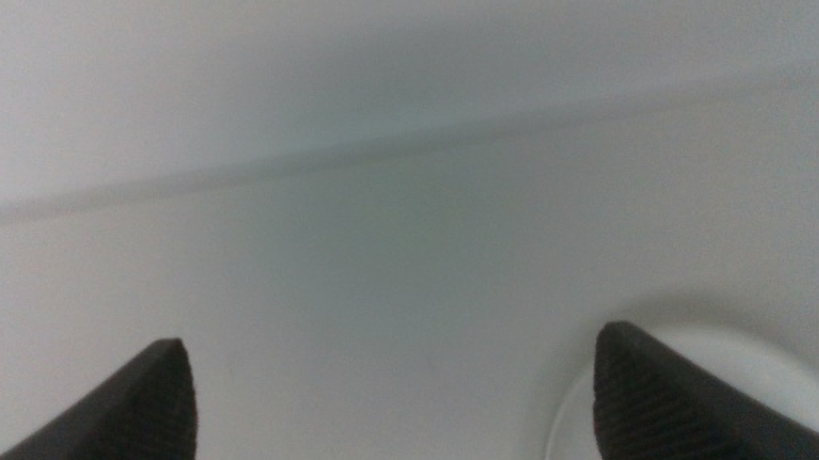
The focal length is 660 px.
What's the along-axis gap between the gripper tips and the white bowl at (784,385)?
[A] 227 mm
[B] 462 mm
A

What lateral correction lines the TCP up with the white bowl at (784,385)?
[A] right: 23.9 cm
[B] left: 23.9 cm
A

